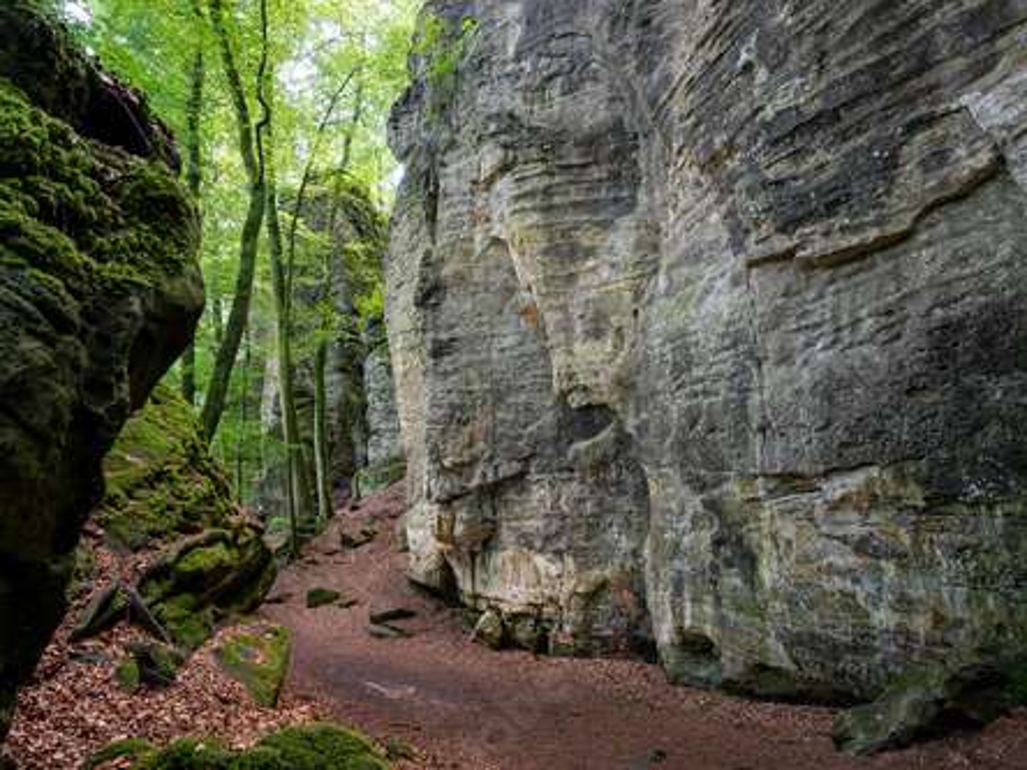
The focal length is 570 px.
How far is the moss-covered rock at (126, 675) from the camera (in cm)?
540.2
